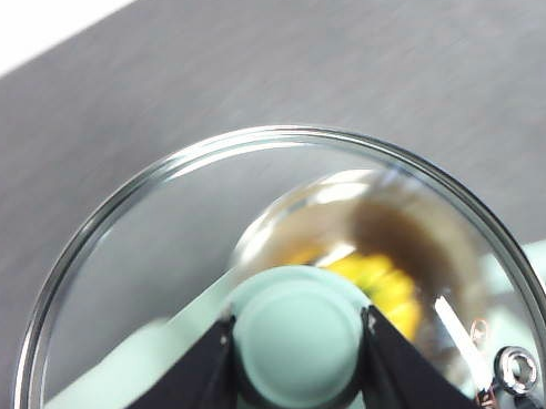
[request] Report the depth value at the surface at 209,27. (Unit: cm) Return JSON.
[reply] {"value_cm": 61.1}
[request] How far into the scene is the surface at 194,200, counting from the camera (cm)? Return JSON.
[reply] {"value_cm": 47.2}
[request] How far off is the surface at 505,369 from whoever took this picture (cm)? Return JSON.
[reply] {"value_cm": 13.6}
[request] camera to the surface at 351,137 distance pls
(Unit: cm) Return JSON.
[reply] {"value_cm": 17.0}
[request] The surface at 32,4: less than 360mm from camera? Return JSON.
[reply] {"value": false}
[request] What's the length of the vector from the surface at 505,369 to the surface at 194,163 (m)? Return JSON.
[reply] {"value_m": 0.111}
